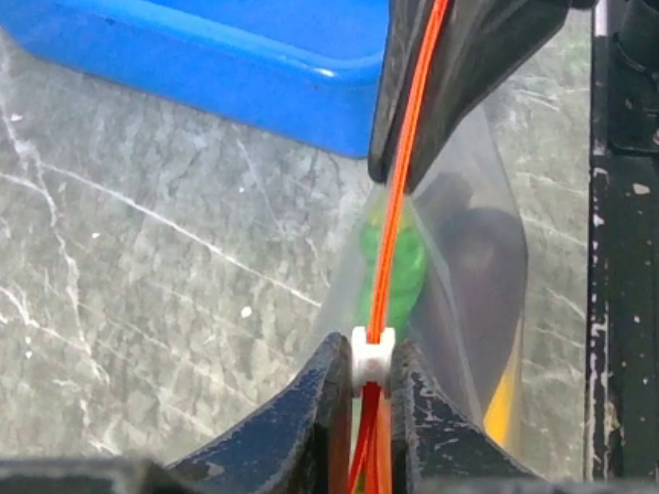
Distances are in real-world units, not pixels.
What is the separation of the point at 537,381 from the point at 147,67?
0.352 meters

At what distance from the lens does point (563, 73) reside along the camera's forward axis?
509 millimetres

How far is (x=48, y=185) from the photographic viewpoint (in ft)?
1.704

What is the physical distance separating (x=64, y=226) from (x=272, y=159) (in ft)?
0.514

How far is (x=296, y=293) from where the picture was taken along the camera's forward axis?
1.468 feet

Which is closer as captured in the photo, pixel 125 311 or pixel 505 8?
pixel 505 8

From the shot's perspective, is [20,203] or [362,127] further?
[20,203]

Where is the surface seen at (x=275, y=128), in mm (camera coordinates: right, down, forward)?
(-39, -87, 501)

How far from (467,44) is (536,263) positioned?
0.315m

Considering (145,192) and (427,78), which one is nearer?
(427,78)

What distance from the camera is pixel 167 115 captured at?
53.8cm

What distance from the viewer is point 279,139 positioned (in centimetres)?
51.3

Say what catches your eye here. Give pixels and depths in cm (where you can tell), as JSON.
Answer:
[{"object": "bag", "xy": [452, 264]}, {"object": "small white slider", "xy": [371, 356], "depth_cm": 13.2}]

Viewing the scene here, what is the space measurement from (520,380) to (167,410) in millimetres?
221

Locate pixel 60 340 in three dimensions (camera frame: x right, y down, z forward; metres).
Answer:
(-0.177, 0.063, 0.455)

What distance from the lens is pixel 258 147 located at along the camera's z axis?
1.679 feet

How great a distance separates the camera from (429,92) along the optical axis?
0.484 feet

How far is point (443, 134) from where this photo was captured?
15.4cm
